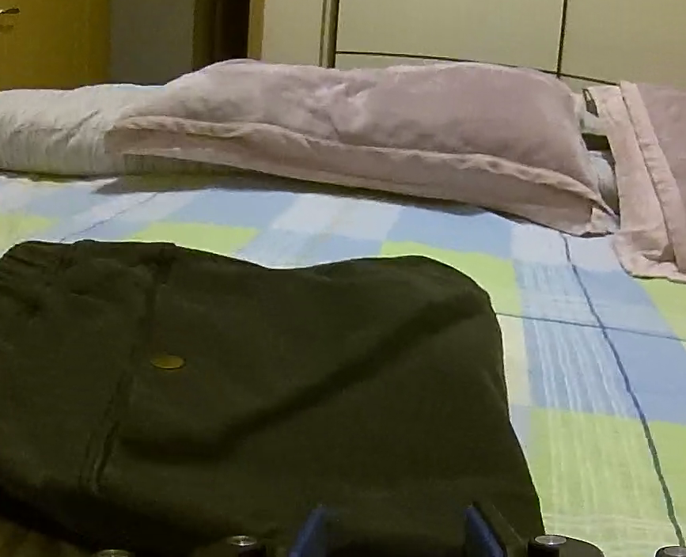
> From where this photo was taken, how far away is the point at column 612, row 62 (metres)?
From the lens, the point at column 612, row 62 is about 1.904 metres away.
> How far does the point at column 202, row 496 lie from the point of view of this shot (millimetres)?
The distance from the camera to the point at column 202, row 496 is 160 millimetres.
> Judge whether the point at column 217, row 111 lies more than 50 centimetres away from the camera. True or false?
true
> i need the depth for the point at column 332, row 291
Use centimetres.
From the viewpoint of this photo, the point at column 332, row 291 is 27.7 centimetres away.
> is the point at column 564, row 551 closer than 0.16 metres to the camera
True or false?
true
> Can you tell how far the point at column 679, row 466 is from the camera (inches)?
Looking through the camera, the point at column 679, row 466 is about 10.5 inches away.
